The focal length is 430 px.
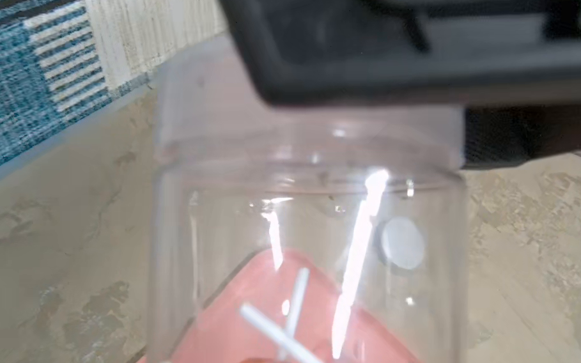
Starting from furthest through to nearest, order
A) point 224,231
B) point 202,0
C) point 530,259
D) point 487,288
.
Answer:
1. point 202,0
2. point 530,259
3. point 487,288
4. point 224,231

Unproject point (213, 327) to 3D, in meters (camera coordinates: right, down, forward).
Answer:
(-0.011, 0.020, 0.061)

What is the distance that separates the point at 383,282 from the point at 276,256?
0.63 inches

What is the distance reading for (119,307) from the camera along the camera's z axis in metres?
0.357

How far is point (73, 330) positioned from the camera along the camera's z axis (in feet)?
1.124

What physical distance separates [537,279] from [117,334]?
38.2 centimetres

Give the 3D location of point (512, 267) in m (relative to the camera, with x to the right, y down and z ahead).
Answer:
(0.218, 0.079, 0.408)

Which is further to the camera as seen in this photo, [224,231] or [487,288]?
[487,288]

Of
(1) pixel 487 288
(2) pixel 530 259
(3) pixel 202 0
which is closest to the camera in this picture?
(1) pixel 487 288

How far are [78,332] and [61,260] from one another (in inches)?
2.88

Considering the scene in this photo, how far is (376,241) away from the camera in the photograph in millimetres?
61

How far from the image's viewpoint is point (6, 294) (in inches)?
14.19

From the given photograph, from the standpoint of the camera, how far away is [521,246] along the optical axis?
42.7cm

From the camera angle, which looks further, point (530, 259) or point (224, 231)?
point (530, 259)

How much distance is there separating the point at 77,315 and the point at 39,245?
0.276 feet

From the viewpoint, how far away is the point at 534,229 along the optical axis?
0.442 meters

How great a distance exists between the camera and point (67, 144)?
487 mm

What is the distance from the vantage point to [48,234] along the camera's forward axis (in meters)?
0.402

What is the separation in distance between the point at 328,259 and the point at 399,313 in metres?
0.013

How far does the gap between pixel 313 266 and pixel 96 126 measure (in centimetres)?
50.8

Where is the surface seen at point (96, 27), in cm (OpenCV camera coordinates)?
(-22.3, -16.5, 51.7)

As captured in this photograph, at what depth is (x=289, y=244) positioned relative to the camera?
61 millimetres
